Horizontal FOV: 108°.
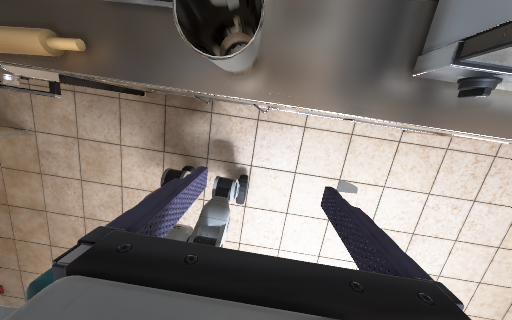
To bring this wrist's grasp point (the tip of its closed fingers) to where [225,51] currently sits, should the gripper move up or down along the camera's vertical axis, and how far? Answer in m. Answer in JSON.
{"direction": "up", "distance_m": 0.255}

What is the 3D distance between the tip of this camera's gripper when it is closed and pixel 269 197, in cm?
124.3

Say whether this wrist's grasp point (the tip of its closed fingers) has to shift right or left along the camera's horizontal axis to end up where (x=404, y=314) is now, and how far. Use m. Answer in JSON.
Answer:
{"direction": "right", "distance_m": 0.036}

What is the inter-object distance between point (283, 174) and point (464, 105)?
3.389 feet

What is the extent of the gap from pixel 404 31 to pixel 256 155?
1.05 meters

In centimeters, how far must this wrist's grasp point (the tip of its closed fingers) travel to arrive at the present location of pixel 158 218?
11.7

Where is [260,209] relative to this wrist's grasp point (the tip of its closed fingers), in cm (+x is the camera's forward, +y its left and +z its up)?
(124.1, -2.5, -35.7)

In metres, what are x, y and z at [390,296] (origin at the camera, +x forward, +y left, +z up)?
(0.063, -0.046, -0.046)

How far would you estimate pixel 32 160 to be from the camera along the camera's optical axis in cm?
144.7

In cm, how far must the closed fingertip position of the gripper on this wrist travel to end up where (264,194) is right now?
123.3

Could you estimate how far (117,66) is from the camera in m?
0.41

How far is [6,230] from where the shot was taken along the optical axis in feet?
5.30

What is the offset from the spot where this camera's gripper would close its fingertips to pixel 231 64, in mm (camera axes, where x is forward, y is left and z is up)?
(71, 46, 172)

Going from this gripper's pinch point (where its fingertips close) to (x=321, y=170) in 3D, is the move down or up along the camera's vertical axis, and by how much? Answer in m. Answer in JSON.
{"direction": "down", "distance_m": 0.047}

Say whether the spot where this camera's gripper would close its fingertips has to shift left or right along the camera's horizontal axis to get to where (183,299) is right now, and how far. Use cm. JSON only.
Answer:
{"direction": "left", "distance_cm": 3.0}

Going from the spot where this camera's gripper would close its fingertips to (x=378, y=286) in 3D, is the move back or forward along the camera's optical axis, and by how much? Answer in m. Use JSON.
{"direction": "back", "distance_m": 0.140}

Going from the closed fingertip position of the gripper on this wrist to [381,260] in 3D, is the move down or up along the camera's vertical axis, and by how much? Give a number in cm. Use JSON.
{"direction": "down", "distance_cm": 2.6}

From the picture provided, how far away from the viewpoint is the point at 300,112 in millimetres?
1018

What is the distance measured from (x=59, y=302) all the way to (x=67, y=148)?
1946 millimetres

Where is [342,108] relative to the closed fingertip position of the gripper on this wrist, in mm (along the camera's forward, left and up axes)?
(197, -178, 141)
